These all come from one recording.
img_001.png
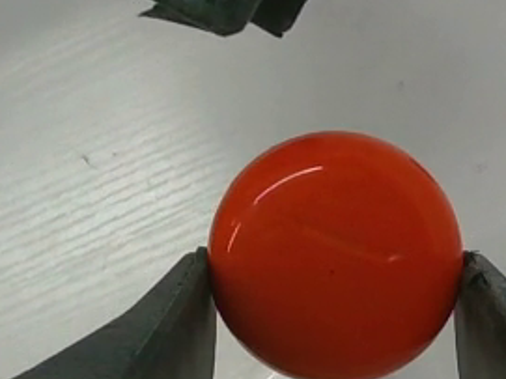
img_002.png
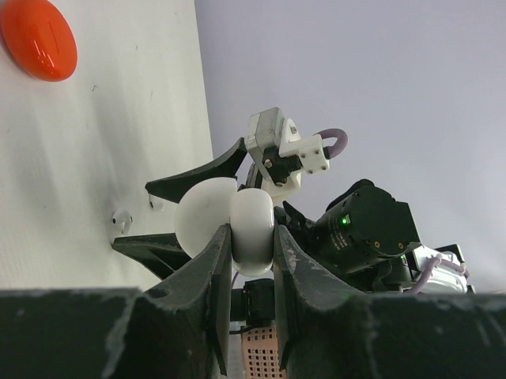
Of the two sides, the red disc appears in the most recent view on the left.
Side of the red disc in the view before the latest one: right.
